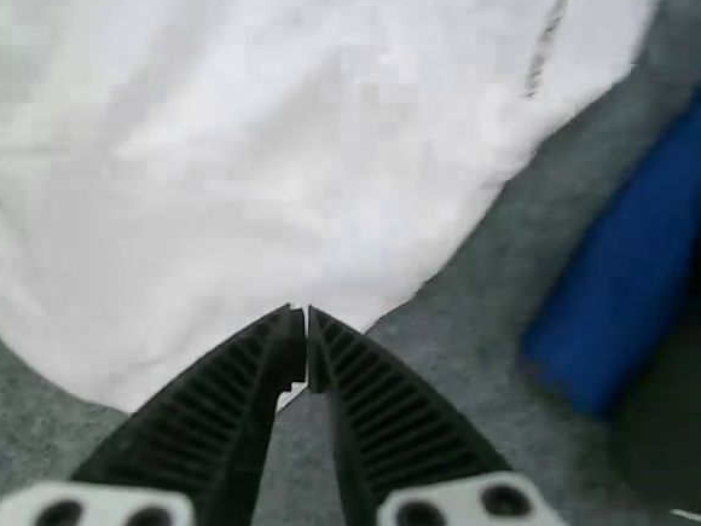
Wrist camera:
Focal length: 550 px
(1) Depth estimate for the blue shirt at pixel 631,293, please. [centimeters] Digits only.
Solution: 18.0
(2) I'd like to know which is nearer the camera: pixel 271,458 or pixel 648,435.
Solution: pixel 648,435
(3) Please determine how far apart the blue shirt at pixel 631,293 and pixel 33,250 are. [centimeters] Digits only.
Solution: 19.4
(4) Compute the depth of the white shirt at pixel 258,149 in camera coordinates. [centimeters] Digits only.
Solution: 17.8
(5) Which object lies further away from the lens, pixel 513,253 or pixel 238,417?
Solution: pixel 513,253
